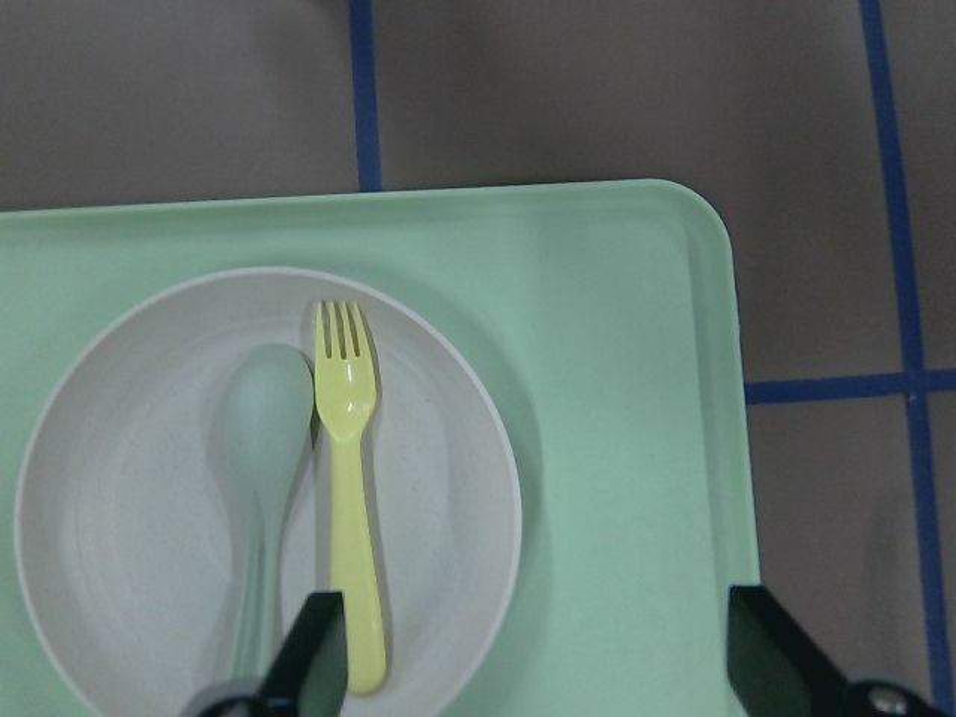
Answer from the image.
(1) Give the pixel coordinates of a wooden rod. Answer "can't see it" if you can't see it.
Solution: can't see it
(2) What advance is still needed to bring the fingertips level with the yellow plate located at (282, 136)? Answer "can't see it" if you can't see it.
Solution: can't see it
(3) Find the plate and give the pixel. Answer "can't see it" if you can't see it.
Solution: (450, 495)
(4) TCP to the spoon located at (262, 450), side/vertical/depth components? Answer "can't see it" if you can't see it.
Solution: My fingers reach the spoon located at (262, 450) once I move 10.1 cm to the left, 0.9 cm up and 12.0 cm forward.
